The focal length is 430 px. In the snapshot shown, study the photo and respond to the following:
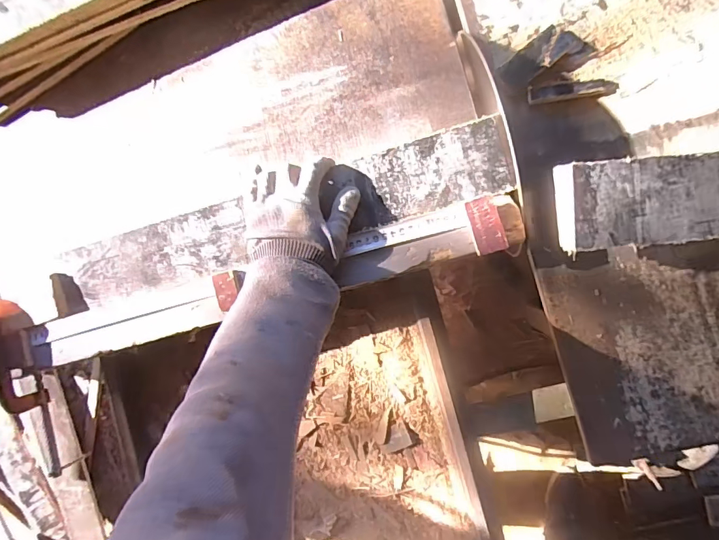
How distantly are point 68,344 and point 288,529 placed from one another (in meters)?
0.442

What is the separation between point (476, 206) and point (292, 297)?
0.214 meters

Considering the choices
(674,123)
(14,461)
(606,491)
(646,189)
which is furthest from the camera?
(14,461)

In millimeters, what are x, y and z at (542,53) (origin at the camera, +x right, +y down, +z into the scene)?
(212, -251, 500)

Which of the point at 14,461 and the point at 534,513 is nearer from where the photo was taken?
the point at 534,513

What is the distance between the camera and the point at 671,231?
415 millimetres

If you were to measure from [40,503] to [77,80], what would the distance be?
132.6cm

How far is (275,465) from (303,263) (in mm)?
206

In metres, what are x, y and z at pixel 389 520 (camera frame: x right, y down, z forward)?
(0.043, 0.355, 0.612)

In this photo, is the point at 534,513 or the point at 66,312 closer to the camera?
the point at 66,312

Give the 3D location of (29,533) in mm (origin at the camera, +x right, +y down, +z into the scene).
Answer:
(-960, 767, 1253)

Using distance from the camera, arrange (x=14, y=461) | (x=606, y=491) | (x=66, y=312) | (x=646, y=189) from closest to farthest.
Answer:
(x=646, y=189), (x=66, y=312), (x=606, y=491), (x=14, y=461)

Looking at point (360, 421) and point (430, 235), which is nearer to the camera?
point (430, 235)

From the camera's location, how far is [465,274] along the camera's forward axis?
0.923 meters

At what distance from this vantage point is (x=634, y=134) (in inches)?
19.69

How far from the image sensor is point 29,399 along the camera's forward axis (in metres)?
0.558

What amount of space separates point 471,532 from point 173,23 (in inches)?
30.46

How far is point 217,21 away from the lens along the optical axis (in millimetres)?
563

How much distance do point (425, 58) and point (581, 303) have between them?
35.1 centimetres

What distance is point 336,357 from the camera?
611mm

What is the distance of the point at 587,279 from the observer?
0.504 meters

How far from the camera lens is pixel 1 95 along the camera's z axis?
61.1cm

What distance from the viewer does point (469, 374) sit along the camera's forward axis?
37.37 inches
